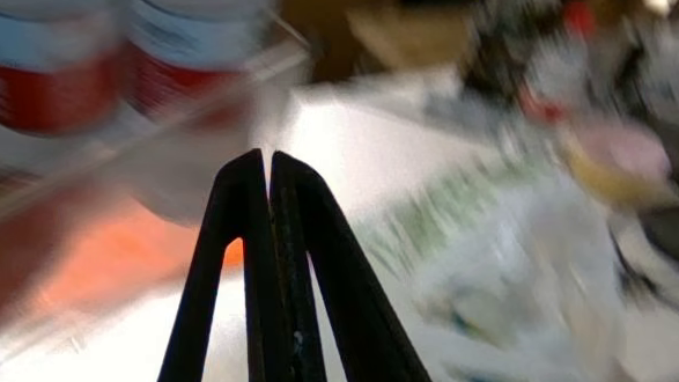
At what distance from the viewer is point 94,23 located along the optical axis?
290mm

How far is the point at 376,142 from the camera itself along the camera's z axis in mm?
1137

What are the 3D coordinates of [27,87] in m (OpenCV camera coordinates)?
(-0.128, -0.043, 0.291)

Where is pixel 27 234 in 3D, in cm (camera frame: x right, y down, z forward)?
(-11.6, 1.6, 26.3)

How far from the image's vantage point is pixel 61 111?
30.3 cm

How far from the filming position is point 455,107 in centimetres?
116.3

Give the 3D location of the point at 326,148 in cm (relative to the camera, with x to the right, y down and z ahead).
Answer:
(-2.3, -6.1, 110.7)

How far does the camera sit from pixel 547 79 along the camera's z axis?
105.9 cm

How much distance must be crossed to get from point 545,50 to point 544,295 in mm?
412

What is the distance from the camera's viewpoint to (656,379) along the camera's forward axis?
862 millimetres

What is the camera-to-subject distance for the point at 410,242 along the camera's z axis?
29.29 inches

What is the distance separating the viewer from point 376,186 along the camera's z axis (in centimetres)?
105.4

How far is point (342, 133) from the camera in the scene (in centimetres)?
115.0
